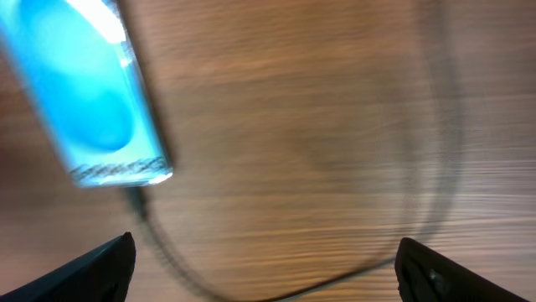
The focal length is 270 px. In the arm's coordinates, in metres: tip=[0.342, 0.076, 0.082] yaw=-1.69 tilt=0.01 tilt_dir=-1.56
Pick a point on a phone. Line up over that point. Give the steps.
Phone: at (68, 47)
Spot straight below the gripper: (264, 146)
Offset right in the picture ~ -0.110 m
Offset up in the picture ~ 0.060 m
Picture right, in the arm's axes = (cos(yaw), sin(yaw)) = (cos(-1.69), sin(-1.69)) = (-0.119, -0.993)
Picture up, in the arm's axes = (-sin(yaw), cos(yaw)) = (0.993, -0.119)
Move = offset right * picture right + offset up * picture up = -0.110 * (-0.119, -0.993) + 0.060 * (0.993, -0.119) = (0.073, 0.102) m
New position = tip + move = (0.342, 0.076) + (0.073, 0.102) = (0.415, 0.178) m
Distance to move = sqrt(0.073**2 + 0.102**2) = 0.125 m
Lined up before the move (within 0.02 m)? 0.125 >= 0.02, so no
